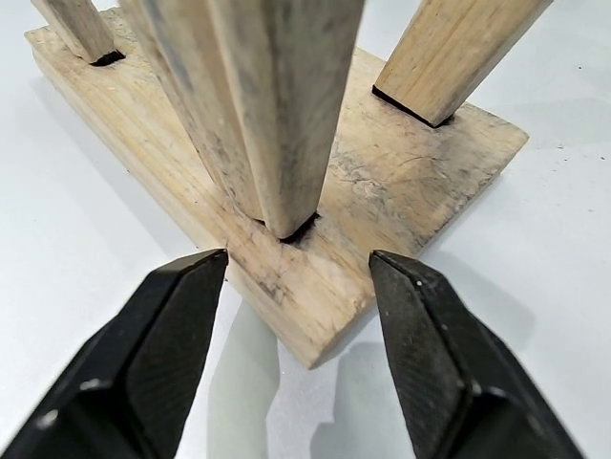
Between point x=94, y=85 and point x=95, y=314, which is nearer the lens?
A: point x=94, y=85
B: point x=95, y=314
B

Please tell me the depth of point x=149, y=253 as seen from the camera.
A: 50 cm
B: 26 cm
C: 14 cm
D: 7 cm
C

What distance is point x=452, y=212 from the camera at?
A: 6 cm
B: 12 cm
B

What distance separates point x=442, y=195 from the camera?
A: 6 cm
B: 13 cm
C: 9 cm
B

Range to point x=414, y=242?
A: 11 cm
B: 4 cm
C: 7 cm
A

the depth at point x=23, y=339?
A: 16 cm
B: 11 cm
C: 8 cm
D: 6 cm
B

